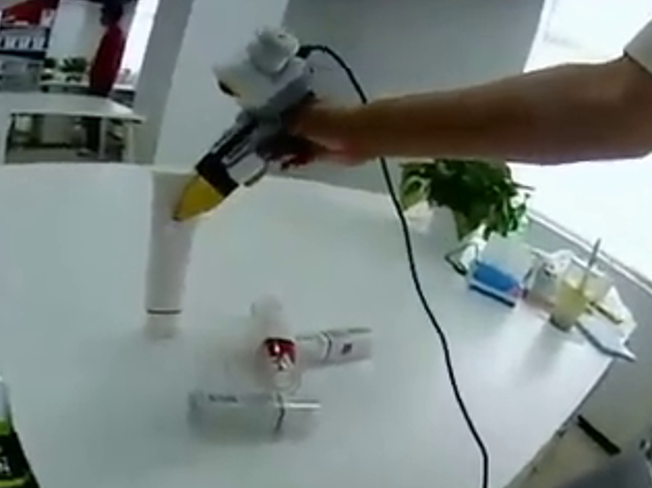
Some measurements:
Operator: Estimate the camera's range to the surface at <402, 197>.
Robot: I'd estimate 137.5 cm.
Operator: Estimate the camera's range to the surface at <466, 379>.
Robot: I'd estimate 58.4 cm.
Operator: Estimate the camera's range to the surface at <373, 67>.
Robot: I'd estimate 316.0 cm.
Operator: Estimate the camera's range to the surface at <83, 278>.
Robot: I'd estimate 51.5 cm.
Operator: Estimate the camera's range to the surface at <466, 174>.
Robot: I'd estimate 114.8 cm.
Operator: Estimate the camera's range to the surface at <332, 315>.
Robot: I'd estimate 63.8 cm.
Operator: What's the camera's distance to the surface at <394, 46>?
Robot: Approximately 303.8 cm.
